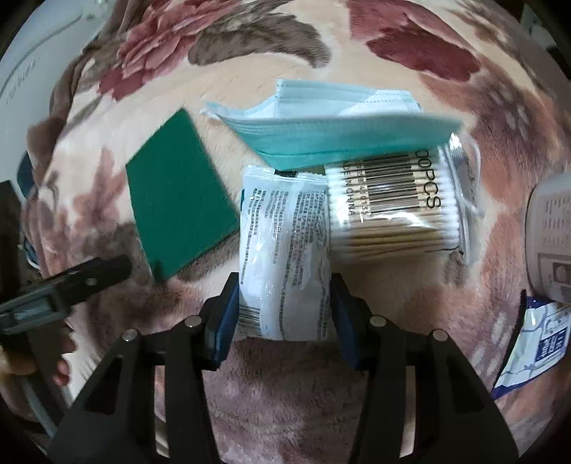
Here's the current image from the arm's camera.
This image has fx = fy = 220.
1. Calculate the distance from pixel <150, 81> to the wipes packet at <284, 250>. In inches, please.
About 16.9 inches apart.
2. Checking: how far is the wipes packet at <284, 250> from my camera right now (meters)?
That's 0.104 meters.
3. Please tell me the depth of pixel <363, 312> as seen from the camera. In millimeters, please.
Approximately 83 millimeters.
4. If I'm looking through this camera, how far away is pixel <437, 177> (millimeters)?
The camera is 92 millimeters from pixel <437, 177>.
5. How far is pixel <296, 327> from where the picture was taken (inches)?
About 3.9 inches from the camera.
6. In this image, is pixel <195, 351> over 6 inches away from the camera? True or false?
false
